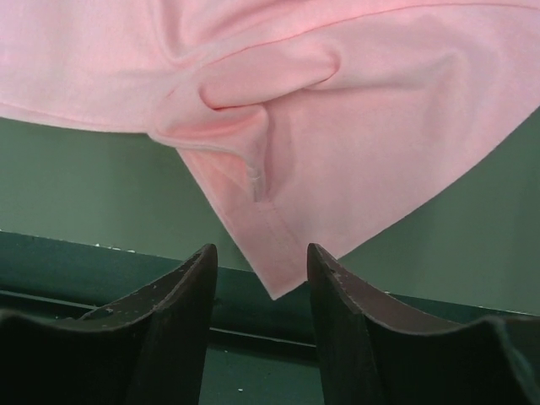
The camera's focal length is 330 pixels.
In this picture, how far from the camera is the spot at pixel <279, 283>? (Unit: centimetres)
16.3 centimetres
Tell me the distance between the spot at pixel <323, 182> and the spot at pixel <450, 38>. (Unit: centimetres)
8.6 centimetres
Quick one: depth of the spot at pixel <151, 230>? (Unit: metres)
0.168 metres
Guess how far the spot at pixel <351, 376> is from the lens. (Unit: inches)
2.9 inches
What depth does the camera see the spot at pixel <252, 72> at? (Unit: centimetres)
14.3 centimetres
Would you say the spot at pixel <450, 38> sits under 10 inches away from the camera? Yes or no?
yes
